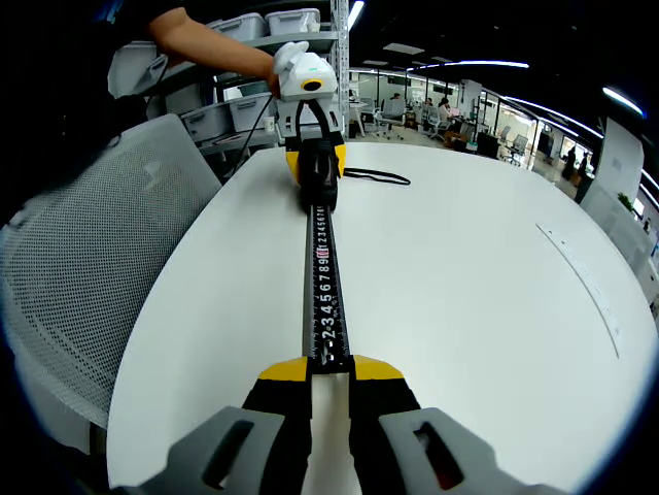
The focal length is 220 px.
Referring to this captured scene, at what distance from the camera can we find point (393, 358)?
5.18 inches

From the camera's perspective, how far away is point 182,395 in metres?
0.10

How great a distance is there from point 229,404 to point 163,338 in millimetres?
88

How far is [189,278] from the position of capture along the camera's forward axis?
0.615ft

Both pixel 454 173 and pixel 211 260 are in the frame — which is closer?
pixel 211 260

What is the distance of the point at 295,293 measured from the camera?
0.18 meters

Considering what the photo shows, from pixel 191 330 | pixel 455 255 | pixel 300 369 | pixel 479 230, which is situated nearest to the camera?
pixel 300 369

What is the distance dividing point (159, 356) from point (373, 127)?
15.418 ft

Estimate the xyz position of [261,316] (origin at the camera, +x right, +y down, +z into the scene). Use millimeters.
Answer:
(-56, 48, 159)

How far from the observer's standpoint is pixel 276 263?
0.20 m

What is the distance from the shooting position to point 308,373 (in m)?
0.08

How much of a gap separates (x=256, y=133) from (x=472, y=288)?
47.31 inches

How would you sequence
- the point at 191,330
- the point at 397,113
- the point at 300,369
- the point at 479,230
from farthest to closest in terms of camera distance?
1. the point at 397,113
2. the point at 479,230
3. the point at 191,330
4. the point at 300,369

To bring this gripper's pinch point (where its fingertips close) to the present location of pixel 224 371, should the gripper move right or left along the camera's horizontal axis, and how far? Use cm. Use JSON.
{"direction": "left", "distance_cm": 7.9}

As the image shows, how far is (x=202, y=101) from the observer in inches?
73.76

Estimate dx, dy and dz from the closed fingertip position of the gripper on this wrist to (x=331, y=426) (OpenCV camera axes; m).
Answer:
(-0.005, 0.038, -0.027)

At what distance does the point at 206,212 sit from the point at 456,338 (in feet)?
1.15

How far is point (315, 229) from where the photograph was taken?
222 mm

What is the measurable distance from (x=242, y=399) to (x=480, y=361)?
16.8 centimetres

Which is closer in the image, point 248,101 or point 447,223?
point 447,223

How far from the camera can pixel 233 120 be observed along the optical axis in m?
1.16

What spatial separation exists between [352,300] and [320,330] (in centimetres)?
4.2

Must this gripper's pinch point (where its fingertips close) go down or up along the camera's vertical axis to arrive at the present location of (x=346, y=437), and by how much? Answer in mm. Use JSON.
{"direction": "down", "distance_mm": 43}

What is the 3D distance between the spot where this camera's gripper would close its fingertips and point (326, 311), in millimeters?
33

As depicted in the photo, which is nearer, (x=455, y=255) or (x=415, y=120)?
(x=455, y=255)

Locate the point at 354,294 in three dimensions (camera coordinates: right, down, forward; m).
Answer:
(0.018, 0.032, 0.174)

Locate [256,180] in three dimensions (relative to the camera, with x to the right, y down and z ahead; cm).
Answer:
(-14.0, -13.6, 36.8)
